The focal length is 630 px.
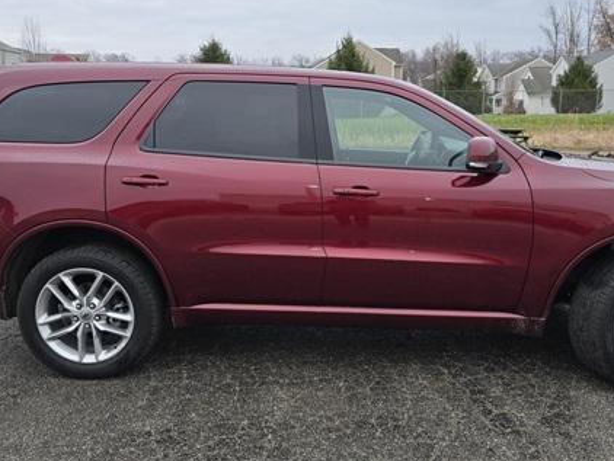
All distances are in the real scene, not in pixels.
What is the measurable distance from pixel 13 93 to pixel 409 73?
253 ft

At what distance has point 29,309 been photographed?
12.0 feet

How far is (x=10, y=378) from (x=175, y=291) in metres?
1.12

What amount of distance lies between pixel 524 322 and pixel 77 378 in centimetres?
261

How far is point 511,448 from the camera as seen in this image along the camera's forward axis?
116 inches

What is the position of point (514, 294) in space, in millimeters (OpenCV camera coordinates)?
(1178, 363, 3536)

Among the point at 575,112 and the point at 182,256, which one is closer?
the point at 182,256

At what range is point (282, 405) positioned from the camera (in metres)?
3.38

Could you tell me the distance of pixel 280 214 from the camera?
11.4 feet

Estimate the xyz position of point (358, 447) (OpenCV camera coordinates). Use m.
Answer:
(0.25, 1.02, 2.97)

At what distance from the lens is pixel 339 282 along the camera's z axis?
356 centimetres

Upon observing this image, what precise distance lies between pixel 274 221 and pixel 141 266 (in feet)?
2.72

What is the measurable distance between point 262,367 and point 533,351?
177cm

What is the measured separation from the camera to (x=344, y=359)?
3.95m

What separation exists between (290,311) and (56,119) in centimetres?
175

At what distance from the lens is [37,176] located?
11.6 feet

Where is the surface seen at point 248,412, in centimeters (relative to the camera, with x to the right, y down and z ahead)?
(-31, 95, 332)

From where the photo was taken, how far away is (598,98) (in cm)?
3288

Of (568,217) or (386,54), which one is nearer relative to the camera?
(568,217)

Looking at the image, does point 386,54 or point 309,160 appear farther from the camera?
point 386,54

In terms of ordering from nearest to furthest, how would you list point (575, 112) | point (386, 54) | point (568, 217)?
1. point (568, 217)
2. point (575, 112)
3. point (386, 54)

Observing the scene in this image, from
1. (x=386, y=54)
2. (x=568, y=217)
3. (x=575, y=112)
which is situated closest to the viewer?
(x=568, y=217)

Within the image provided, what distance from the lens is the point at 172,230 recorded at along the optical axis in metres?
3.52
